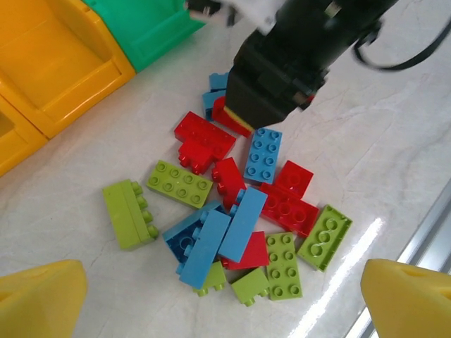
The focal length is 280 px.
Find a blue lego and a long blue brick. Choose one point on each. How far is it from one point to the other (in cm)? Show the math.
Blue lego: at (251, 200), depth: about 24.1 cm
Long blue brick: at (177, 237), depth: about 26.3 cm
Offset in the image plane: about 7.7 cm
Depth offset = 26.3 - 24.1 = 2.2 cm
Total distance = sqrt(offset in the image plane^2 + depth offset^2) = sqrt(7.7^2 + 2.2^2) = 8.0 cm
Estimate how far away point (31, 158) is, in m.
0.310
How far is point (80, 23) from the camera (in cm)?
30.8
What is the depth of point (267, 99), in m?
0.222
